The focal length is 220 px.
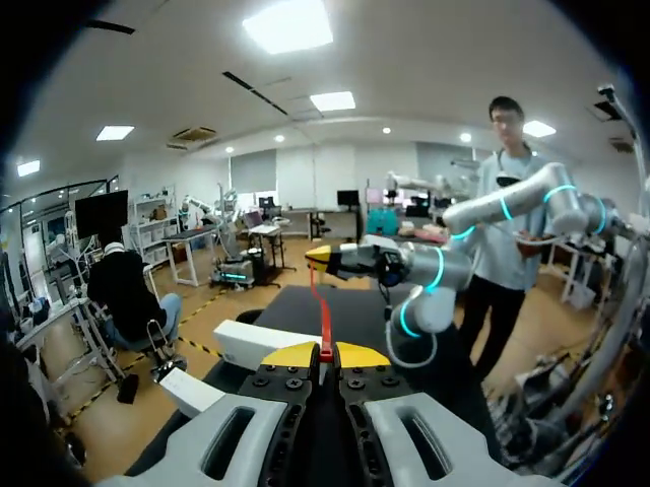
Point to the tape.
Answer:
[325, 320]

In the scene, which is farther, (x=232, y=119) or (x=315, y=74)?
(x=232, y=119)

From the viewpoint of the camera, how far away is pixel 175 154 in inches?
150.44

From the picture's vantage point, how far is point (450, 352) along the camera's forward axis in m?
0.496

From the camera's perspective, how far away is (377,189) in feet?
15.746

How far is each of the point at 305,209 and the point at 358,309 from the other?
15.776 ft

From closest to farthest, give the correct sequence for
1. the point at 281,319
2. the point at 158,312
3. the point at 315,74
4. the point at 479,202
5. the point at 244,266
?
1. the point at 479,202
2. the point at 281,319
3. the point at 158,312
4. the point at 315,74
5. the point at 244,266

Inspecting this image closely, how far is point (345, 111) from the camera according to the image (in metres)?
3.114

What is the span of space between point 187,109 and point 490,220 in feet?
11.330

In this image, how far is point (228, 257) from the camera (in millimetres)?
2836

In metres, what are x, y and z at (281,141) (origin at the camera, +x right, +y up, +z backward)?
(-1.138, 2.605, -4.576)

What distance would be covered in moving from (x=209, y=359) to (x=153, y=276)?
2917mm

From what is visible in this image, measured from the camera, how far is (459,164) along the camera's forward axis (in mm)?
2222

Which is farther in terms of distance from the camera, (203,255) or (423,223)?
(203,255)

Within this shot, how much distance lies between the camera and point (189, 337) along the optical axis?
1.633 metres

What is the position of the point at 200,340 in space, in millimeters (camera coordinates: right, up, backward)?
(-1205, -840, -1622)

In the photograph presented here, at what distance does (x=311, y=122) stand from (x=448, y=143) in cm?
364.0

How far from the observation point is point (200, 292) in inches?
101.13
